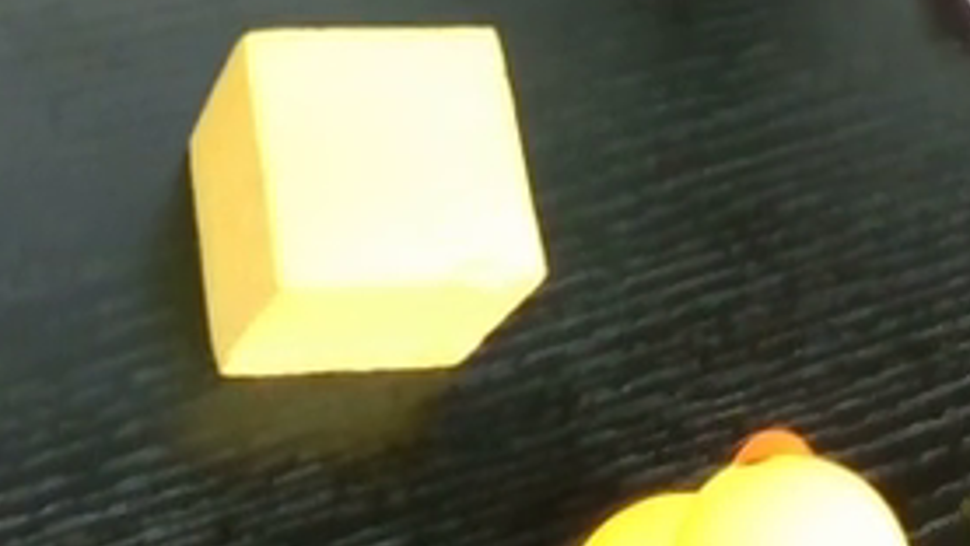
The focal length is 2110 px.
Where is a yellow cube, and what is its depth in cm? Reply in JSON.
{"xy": [355, 155], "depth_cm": 27.4}
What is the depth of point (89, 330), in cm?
29.6
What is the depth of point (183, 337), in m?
0.299
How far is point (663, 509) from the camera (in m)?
0.283
